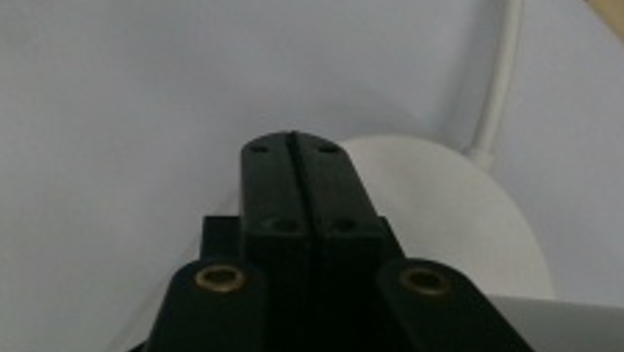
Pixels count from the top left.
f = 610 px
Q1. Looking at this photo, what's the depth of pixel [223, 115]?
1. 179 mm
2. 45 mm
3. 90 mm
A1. 1

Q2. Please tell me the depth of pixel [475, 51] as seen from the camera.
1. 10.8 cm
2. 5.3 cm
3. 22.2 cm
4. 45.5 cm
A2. 3

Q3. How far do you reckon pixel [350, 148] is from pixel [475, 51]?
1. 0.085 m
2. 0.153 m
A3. 1

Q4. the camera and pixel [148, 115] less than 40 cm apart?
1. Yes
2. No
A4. 1

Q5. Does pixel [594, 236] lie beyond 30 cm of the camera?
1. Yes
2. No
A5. 2

